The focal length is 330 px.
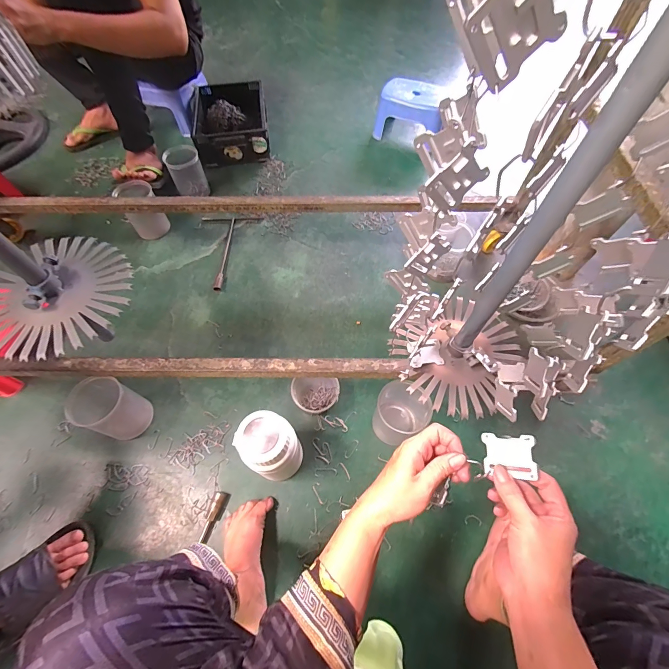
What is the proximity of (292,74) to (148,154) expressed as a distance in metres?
0.917

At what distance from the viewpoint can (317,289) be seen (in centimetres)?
93.8

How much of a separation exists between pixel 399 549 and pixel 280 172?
118.7 cm

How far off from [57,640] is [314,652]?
197 millimetres

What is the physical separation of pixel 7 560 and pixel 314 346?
717 millimetres

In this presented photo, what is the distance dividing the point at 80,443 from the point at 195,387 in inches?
10.06

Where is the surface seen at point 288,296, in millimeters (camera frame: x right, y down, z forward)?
(-126, -105, 924)

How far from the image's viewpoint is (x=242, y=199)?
87.9 cm

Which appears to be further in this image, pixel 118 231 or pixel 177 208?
pixel 118 231

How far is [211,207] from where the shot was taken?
89.2 cm

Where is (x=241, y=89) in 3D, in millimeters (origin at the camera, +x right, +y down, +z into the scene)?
(-371, -981, 1343)

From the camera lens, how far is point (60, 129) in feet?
4.948

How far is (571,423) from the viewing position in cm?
74.2

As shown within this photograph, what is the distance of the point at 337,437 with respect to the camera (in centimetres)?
73.2

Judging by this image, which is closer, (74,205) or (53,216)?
(74,205)

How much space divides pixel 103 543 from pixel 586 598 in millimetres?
769

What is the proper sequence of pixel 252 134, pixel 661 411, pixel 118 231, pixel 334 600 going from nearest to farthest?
1. pixel 334 600
2. pixel 661 411
3. pixel 118 231
4. pixel 252 134

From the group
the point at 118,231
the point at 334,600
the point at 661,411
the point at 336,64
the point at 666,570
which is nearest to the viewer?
the point at 334,600

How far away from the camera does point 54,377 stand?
0.798m

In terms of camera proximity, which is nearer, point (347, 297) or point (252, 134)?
point (347, 297)

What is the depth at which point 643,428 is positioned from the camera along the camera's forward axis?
74.4cm

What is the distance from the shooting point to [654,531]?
645 mm

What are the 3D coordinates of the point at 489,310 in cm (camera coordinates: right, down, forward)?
(19.3, -3.0, 41.7)
